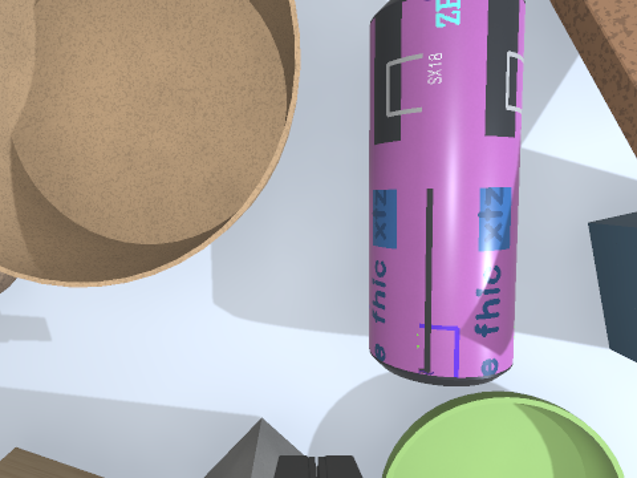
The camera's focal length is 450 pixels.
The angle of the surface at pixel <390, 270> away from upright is 35 deg.
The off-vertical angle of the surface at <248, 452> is 0 deg.
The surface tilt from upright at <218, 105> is 90 deg.
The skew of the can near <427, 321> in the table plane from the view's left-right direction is 89 deg.
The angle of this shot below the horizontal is 84 deg.
